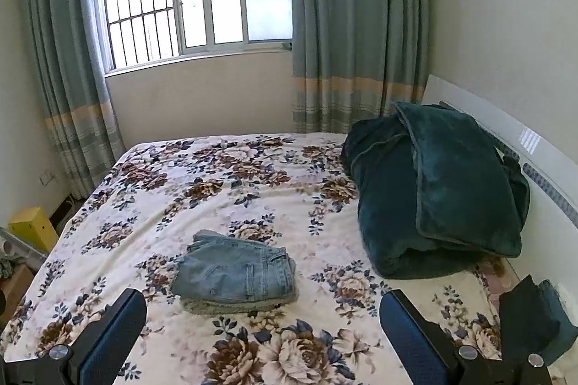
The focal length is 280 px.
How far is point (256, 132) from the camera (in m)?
1.840
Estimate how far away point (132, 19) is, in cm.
153.3
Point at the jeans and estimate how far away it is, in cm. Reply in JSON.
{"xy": [222, 270], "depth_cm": 73.4}
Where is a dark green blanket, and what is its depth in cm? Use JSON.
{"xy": [440, 202], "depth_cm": 64.5}
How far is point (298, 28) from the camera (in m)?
1.350
